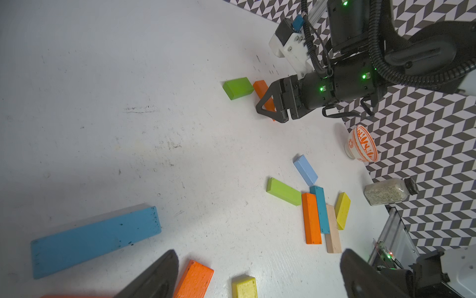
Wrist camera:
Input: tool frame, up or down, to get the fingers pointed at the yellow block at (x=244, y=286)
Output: down
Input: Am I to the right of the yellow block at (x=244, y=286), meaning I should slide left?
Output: yes
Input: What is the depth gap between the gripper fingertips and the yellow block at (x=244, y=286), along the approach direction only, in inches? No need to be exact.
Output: 2 inches
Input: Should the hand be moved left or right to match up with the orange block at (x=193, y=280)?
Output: left
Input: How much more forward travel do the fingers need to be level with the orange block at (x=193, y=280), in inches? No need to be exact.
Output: 2 inches
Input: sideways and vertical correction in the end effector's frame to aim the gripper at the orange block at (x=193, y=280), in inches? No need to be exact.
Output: left by 3 inches and down by 4 inches
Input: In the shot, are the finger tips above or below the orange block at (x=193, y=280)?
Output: above
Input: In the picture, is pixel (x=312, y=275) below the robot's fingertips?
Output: yes
